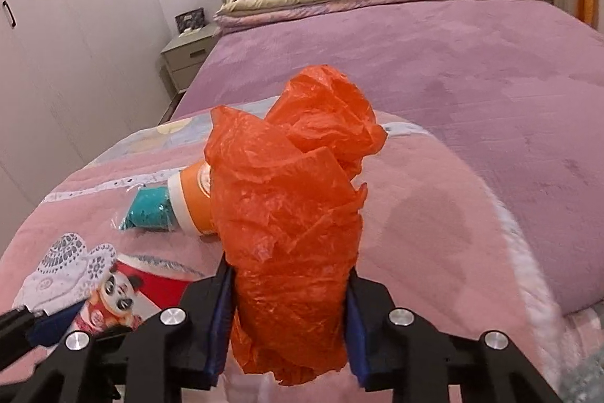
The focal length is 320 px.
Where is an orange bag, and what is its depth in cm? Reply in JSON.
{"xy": [284, 200], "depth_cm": 9.6}
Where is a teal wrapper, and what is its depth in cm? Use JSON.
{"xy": [151, 210], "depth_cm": 25.8}
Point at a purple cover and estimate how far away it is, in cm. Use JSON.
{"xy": [556, 99], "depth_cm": 54.4}
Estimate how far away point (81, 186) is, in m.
0.36
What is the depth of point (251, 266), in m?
0.09
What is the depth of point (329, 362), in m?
0.10
